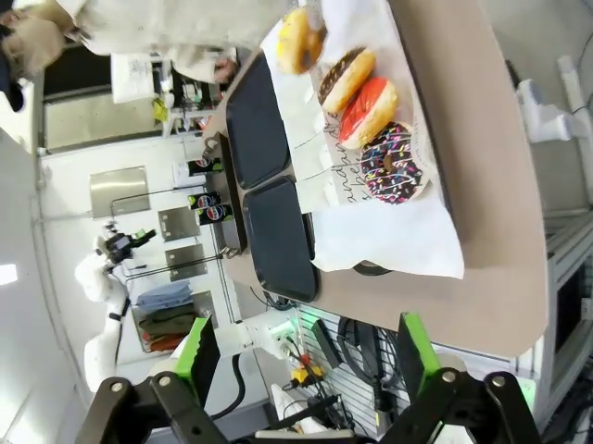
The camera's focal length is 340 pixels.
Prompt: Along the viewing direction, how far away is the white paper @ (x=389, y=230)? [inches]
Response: 16.0

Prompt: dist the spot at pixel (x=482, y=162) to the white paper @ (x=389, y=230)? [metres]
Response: 0.150

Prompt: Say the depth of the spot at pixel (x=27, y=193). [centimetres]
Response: 268.0

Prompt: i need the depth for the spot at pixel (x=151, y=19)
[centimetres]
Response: 56.9

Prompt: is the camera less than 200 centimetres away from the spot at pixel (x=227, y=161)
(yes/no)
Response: Yes.

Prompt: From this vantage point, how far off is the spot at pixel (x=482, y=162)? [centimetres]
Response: 29.1

